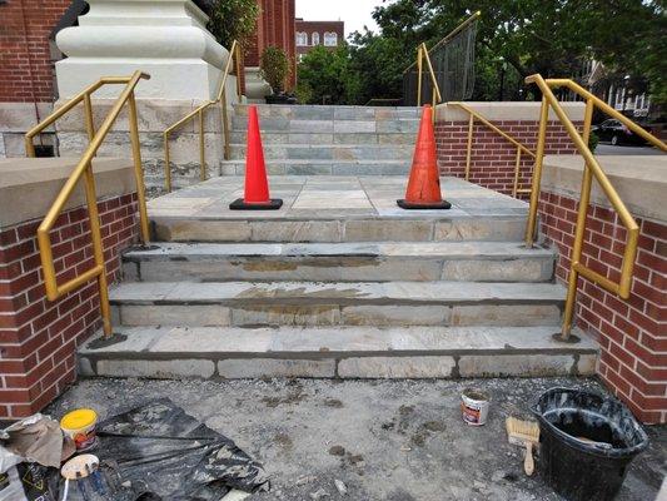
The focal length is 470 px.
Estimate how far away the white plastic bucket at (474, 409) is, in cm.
253.1
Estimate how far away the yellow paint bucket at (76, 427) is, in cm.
229.5
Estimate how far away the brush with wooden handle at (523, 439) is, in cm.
238.1
